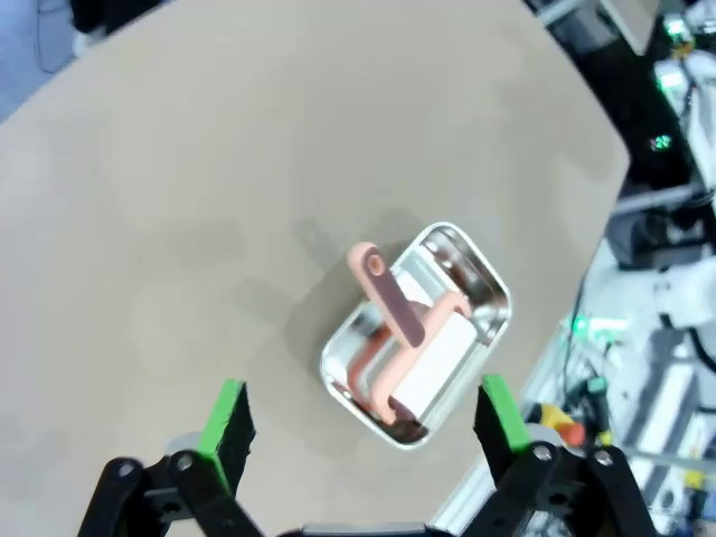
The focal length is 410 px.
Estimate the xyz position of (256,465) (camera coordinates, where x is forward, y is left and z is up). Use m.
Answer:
(0.319, 0.087, -0.166)

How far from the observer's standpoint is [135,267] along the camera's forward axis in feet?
0.98

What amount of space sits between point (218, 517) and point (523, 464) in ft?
0.24

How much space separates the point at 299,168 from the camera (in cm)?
36.4

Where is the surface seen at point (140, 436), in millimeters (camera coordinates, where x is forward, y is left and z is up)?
(283, 178, -134)

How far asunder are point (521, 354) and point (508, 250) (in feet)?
0.41

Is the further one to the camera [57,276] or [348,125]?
[348,125]

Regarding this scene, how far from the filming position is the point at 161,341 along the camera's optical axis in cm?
30.1

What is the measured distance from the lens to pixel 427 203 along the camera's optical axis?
0.42m

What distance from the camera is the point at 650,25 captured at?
3.892ft

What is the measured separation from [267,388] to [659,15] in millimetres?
2367

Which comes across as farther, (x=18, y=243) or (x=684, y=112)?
(x=684, y=112)

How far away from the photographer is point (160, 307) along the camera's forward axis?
0.994ft

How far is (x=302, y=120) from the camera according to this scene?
371 millimetres

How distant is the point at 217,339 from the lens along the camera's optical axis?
0.32 metres

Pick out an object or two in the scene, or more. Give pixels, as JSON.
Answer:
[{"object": "steel pan", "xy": [446, 281]}]

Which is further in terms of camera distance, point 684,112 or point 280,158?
point 684,112

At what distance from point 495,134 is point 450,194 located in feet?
0.40
